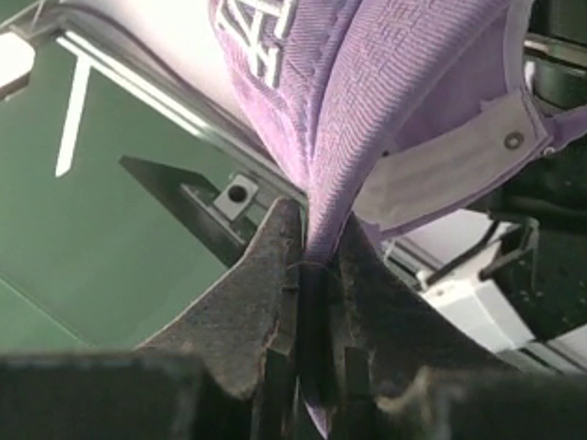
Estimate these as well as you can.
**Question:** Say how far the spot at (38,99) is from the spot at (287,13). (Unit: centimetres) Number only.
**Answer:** 142.4

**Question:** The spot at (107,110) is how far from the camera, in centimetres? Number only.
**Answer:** 135.9

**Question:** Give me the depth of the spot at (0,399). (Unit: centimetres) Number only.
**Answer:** 3.5

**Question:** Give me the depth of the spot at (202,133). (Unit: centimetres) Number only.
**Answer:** 94.6

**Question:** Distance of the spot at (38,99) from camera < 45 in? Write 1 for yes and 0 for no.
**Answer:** 0

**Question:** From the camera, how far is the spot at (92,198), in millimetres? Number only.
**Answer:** 1541

